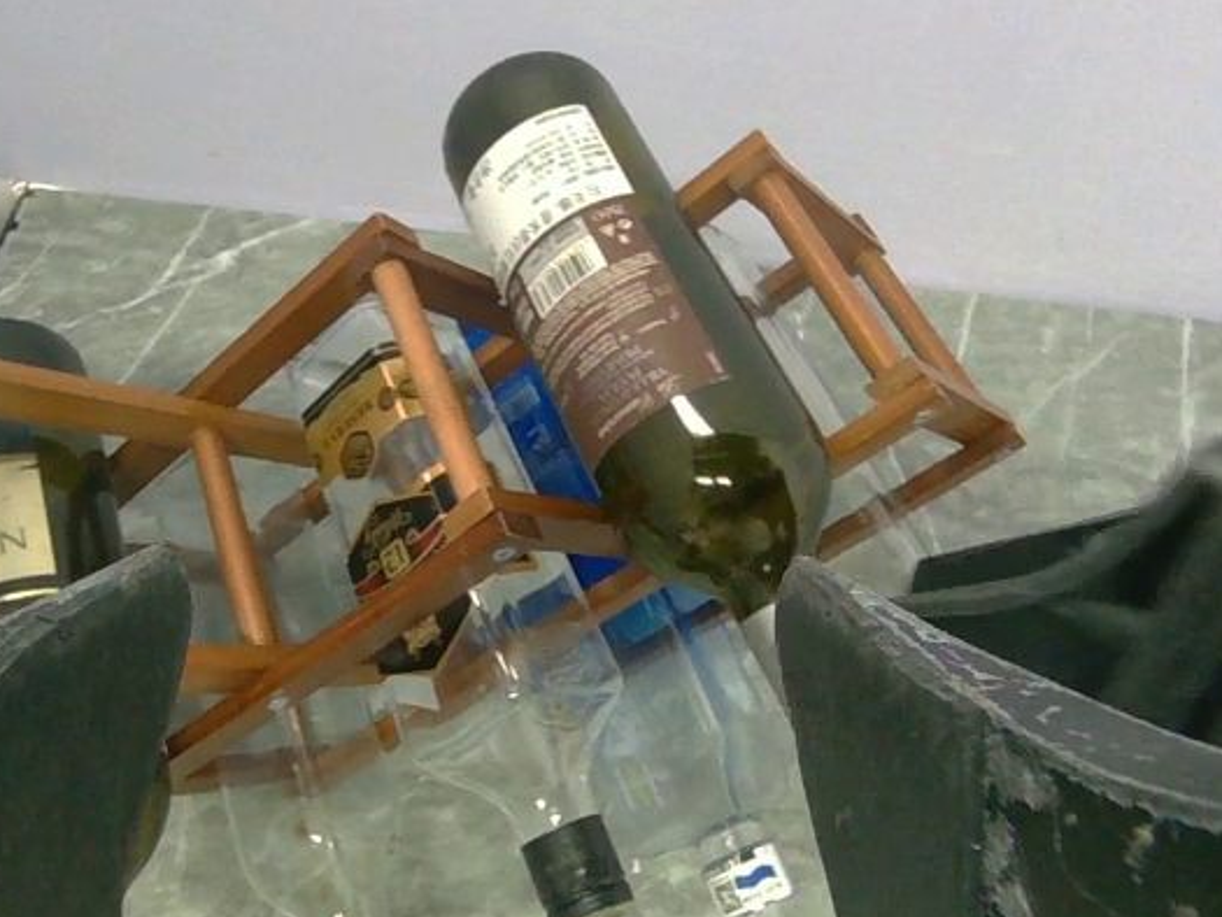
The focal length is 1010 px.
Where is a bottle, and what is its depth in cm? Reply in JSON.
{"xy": [671, 389], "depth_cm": 30.6}
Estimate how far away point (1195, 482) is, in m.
0.160
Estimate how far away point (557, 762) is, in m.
0.337
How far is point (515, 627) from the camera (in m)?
0.346
